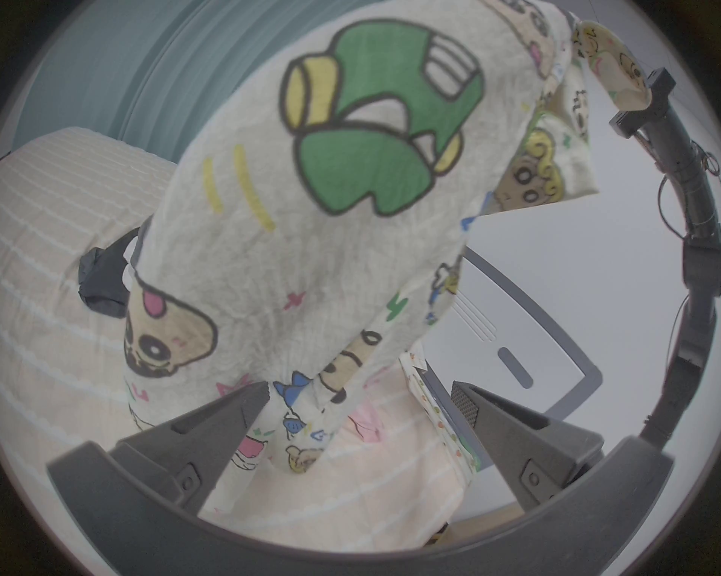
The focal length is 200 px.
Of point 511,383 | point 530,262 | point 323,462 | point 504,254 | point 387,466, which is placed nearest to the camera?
point 323,462

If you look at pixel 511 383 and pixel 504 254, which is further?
pixel 504 254

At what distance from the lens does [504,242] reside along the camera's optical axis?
61.6 cm

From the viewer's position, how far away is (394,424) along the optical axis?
1.275 feet

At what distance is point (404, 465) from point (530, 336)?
0.510m

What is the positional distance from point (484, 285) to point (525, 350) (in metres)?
0.263

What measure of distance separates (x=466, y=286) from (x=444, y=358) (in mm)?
283

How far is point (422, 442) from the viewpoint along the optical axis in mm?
380

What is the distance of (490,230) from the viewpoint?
67.2 centimetres

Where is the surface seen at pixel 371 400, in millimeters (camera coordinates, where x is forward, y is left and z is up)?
(403, -25, -255)

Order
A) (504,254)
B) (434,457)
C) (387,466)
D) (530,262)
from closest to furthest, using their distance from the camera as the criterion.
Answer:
1. (387,466)
2. (434,457)
3. (530,262)
4. (504,254)

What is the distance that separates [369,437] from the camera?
1.083 feet

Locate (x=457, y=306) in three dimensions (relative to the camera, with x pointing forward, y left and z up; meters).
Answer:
(0.681, -0.359, -0.067)

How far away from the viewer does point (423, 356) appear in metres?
0.713

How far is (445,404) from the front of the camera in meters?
0.592

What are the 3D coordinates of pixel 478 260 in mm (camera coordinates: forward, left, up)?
(671, -448, 106)

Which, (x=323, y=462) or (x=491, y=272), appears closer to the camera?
(x=323, y=462)

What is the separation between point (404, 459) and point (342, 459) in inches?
5.96

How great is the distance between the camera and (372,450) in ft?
1.017

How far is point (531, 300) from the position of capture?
49.8 cm

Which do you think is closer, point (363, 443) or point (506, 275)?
point (363, 443)

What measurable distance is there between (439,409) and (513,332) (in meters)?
0.351

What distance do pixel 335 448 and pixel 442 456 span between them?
300 millimetres
